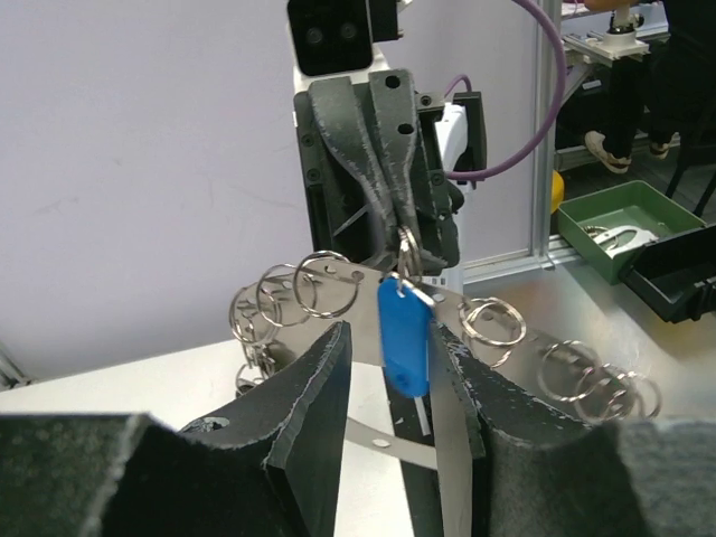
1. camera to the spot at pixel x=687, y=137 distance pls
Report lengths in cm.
Approximately 165 centimeters
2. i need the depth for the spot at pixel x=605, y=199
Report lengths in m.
Approximately 0.92 meters
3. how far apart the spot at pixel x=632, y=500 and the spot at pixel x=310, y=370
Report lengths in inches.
Approximately 3 inches
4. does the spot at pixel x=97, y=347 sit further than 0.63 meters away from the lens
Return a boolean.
True
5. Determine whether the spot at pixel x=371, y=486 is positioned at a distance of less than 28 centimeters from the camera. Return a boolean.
False
